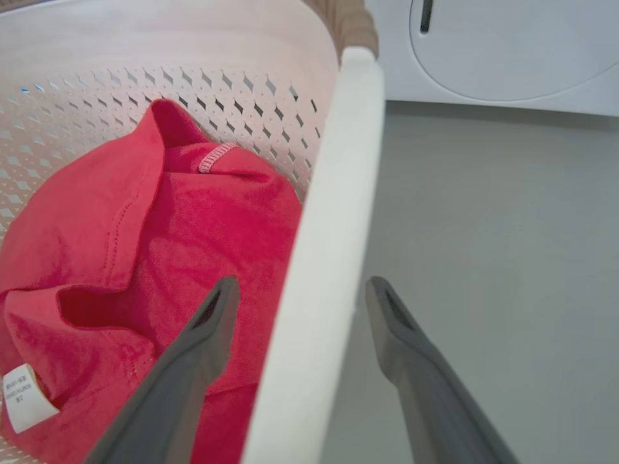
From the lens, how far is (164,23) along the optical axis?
0.152 meters

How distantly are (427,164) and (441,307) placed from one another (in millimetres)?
109

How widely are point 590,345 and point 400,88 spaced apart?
0.209 m

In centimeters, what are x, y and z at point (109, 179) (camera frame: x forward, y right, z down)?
(16.8, -10.7, -2.8)

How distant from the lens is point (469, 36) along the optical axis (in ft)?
0.639

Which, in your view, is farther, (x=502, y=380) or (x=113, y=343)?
(x=502, y=380)

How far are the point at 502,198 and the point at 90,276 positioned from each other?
10.15 inches

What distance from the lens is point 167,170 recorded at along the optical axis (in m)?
0.169

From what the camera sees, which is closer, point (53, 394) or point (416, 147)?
point (53, 394)

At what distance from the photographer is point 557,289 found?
0.645 ft

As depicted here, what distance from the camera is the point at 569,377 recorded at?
0.177m

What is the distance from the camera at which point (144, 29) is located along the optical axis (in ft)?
0.512

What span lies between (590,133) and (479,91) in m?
0.087

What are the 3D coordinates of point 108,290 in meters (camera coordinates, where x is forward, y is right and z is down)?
(0.143, -0.095, 0.028)

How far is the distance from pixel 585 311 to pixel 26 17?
0.346 metres

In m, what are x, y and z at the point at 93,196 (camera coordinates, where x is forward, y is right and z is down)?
(0.166, -0.116, -0.019)

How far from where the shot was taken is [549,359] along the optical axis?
0.182 meters

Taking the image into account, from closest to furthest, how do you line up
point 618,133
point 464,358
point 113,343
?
point 113,343
point 464,358
point 618,133

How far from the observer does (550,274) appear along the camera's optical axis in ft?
0.658

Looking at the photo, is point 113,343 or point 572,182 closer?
point 113,343

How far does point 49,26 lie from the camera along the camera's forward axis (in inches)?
6.23

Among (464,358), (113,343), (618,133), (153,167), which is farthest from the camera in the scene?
(618,133)

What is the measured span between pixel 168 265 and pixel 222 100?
9.2 centimetres
